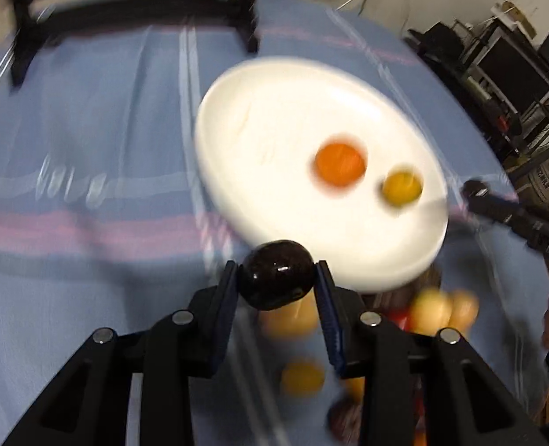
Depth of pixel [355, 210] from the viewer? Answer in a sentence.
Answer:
It's about 234 millimeters away.
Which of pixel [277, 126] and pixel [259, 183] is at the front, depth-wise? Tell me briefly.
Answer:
Closer: pixel [259, 183]
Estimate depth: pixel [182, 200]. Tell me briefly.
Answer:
Around 198 millimeters.
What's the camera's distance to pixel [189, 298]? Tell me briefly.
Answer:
170 millimeters or so.
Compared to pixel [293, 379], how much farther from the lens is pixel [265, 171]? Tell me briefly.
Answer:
By about 76 millimeters.
